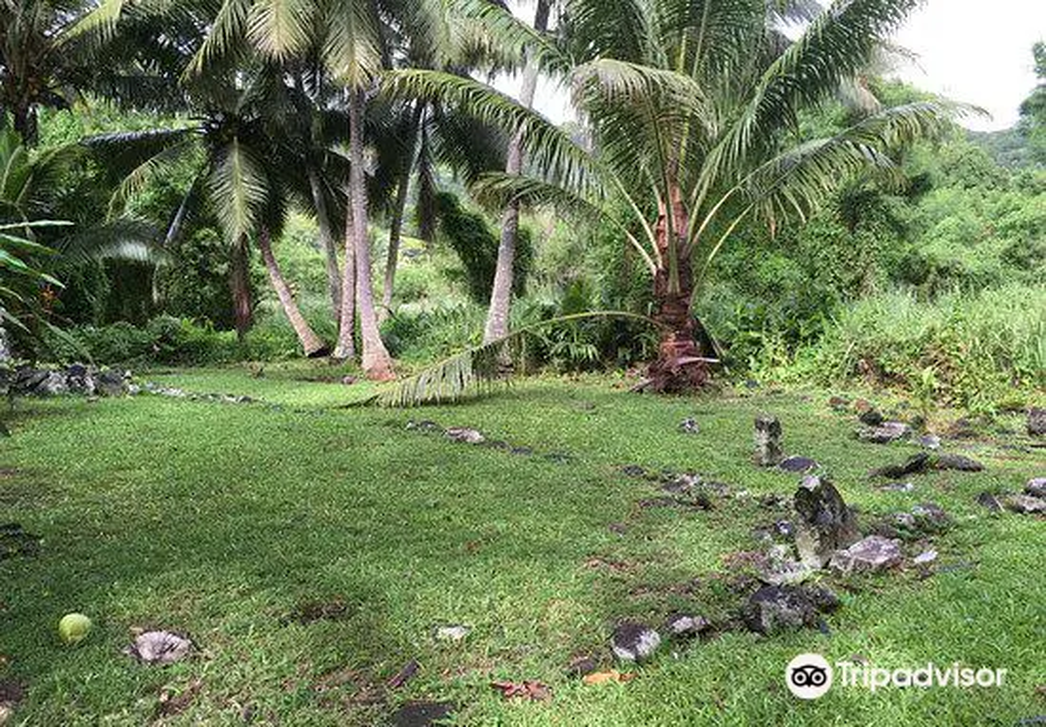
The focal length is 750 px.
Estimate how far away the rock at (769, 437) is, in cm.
521.9
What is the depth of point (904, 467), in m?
4.83
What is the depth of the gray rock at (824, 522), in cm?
303.5
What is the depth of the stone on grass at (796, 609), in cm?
248.6
